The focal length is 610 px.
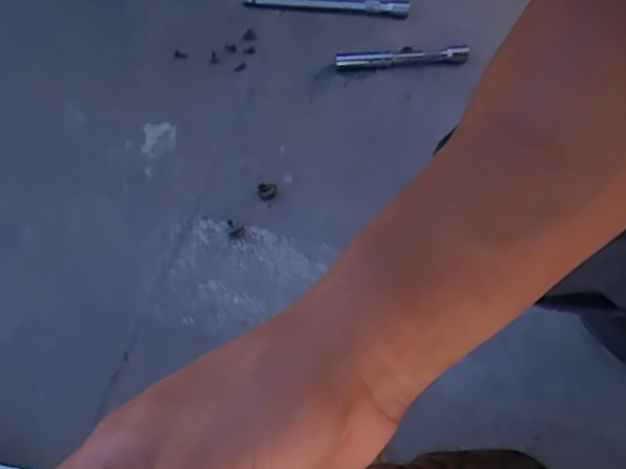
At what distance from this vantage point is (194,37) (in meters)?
0.859

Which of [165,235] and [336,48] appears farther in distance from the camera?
[336,48]

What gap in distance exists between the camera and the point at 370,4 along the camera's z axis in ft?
2.882

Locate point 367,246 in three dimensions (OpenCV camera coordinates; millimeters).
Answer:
(19, 4, 213)

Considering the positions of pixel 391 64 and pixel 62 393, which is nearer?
pixel 62 393

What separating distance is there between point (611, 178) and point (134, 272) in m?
0.530

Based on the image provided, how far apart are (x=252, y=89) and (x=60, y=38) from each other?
28.5 centimetres

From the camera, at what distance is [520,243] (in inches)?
8.94

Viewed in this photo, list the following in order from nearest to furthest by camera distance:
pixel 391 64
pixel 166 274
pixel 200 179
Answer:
pixel 166 274
pixel 200 179
pixel 391 64

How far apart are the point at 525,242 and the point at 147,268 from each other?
515mm

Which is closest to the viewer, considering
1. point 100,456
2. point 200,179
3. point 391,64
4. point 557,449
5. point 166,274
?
point 100,456

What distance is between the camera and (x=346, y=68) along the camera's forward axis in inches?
32.49

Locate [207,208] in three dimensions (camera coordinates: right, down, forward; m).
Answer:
(-0.125, -0.031, 0.719)

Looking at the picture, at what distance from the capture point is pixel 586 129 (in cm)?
24.1

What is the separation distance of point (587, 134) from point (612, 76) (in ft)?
0.101

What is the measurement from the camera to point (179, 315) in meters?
0.641

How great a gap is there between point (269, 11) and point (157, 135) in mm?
263

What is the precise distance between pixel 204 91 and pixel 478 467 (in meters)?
0.667

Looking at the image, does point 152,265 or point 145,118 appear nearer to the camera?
point 152,265

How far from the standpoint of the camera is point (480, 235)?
21.8 centimetres

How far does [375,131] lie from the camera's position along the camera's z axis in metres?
0.781

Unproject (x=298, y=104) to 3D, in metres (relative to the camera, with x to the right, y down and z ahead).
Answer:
(-0.019, -0.170, 0.798)

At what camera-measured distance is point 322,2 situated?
0.891 m
